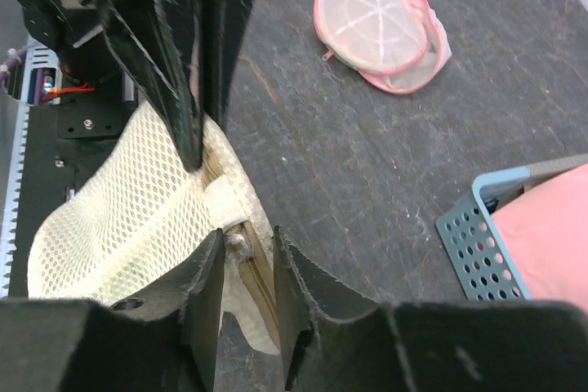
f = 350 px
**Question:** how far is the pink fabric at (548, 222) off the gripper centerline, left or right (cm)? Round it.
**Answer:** 27 centimeters right

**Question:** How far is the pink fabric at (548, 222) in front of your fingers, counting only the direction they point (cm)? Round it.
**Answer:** 10 centimeters

